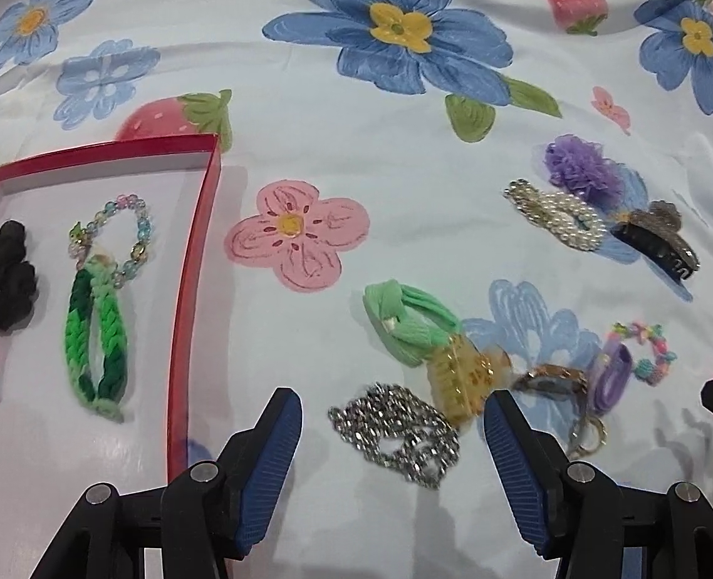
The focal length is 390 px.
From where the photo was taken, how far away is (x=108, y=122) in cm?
25.3

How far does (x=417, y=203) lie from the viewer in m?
0.247

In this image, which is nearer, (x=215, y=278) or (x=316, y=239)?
(x=215, y=278)

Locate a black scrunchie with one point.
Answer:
(4,276)

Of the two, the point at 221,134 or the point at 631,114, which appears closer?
the point at 221,134

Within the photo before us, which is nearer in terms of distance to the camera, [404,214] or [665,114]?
[404,214]

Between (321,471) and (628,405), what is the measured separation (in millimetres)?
196

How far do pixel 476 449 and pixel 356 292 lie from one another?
0.105 metres

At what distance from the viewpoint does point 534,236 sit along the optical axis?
0.253 m

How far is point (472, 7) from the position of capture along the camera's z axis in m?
0.385

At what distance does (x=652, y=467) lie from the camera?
0.555 feet

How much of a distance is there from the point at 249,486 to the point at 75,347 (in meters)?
0.150

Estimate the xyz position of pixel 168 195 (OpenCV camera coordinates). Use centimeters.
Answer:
(-12.4, -6.1, 22.6)

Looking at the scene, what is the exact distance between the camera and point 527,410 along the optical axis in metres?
0.191

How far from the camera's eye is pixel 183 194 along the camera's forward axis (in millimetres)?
228

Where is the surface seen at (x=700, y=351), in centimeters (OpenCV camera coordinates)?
(29.5, 5.3, 23.3)

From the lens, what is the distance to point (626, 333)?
0.743ft

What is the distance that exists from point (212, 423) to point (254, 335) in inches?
1.93
